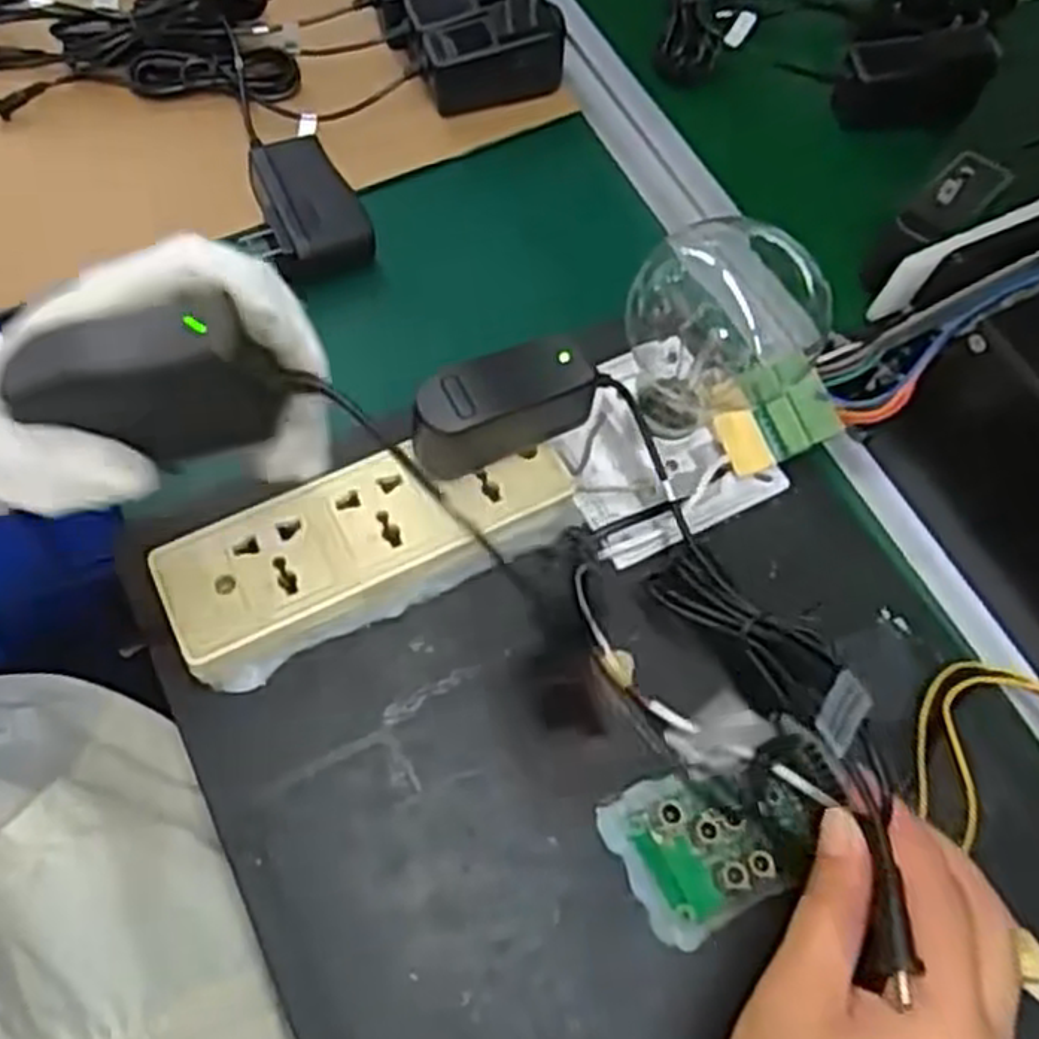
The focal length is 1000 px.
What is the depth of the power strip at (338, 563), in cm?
41.0
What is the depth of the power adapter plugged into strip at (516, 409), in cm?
40.4
